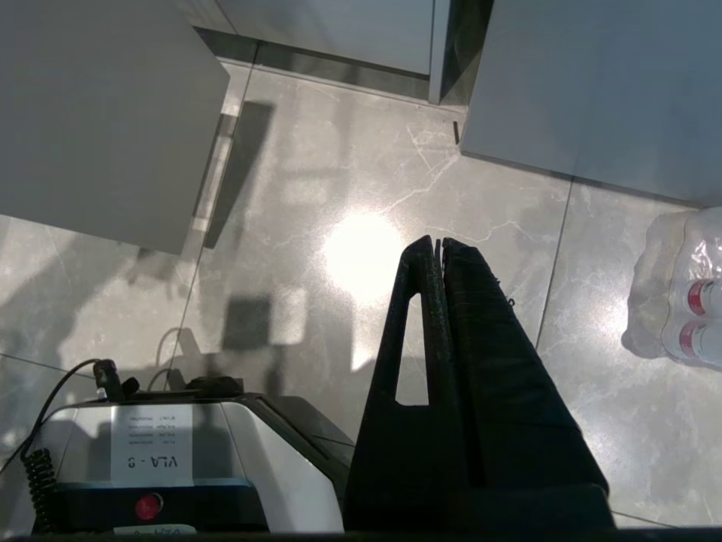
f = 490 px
Tell me the distance from the viewpoint to pixel 71,299. [cm] The camera is 87.7 cm from pixel 71,299.
I'd like the distance from the camera to pixel 593,289. [cm] 77.0 cm from the camera.
How much more distant from the viewpoint is pixel 163,328 than pixel 125,485 in cm? Pixel 163,328 is 26.6 cm farther back.
what depth is pixel 552,206 at
[cm] It's about 78.7 cm away.
Has pixel 259,207 got more than 100 cm of space between it and the camera? No.
How far do you reckon pixel 552,206 is from pixel 593,289 in cm? approx 15.4 cm
